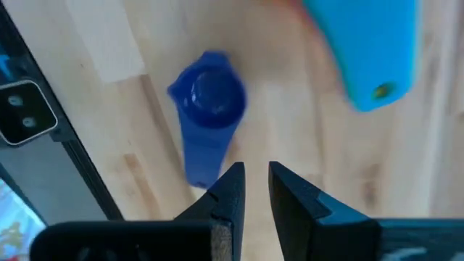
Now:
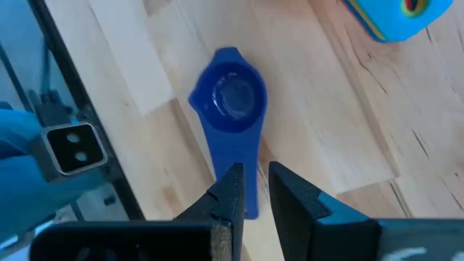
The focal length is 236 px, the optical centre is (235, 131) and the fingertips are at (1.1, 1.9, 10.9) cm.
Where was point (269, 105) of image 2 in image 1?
[246, 112]
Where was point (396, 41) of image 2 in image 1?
[360, 110]
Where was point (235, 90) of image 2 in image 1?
[214, 87]
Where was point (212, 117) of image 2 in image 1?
[189, 110]
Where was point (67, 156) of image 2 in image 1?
[13, 123]
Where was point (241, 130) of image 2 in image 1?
[217, 127]
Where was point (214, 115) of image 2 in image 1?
[191, 108]
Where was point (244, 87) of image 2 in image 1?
[224, 87]
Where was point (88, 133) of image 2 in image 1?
[34, 94]
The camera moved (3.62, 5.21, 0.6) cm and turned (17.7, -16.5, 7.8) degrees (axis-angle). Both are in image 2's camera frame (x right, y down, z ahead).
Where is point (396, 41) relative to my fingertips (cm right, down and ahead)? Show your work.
Same point in image 1: (360, 110)
Lens distortion: small
Without the rotation = (360, 110) rotated by (-17.7, 16.5, -7.8) degrees = (468, 161)
Parallax in y = 161 - 41 = 120 px
Pixels from centre = 161 - 131 = 30 px
Depth = (focal length · move down - pixels from centre · move ahead) / parallax = (236 · 5.21 - 30 · 0.6) / 120 = (1229.56 - 18) / 120 = 1211.56 / 120 = 10.1 cm
Right of the camera = (x - centre x) · depth / focal length = (396 - 235) · 10.1 / 236 = 6.9 cm
Down from the camera = (y - centre y) · depth / focal length = (41 - 131) · 10.1 / 236 = -3.9 cm
Offset = (right, down, depth) - fingertips = (6.9, -3.9, 10.1) - (1.1, 1.9, 10.9) = (5.8, -5.8, -0.8) cm
Between the fingers? no
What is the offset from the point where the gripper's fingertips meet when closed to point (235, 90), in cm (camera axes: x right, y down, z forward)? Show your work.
Same point in image 1: (214, 87)
Lens distortion: small
Without the rotation = (214, 87) rotated by (-17.7, 16.5, -7.8) degrees = (282, 159)
Parallax in y = 159 - 90 = 69 px
Pixels from centre = 159 - 131 = 28 px
Depth = (focal length · move down - pixels from centre · move ahead) / parallax = (236 · 5.21 - 28 · 0.6) / 69 = (1229.56 - 16.8) / 69 = 1212.76 / 69 = 17.6 cm
Right of the camera = (x - centre x) · depth / focal length = (235 - 235) · 17.6 / 236 = 0.0 cm
Down from the camera = (y - centre y) · depth / focal length = (90 - 131) · 17.6 / 236 = -3.1 cm
Offset = (right, down, depth) - fingertips = (0.0, -3.1, 17.6) - (1.1, 1.9, 10.9) = (-1.1, -5.0, 6.7) cm
Between the fingers? no
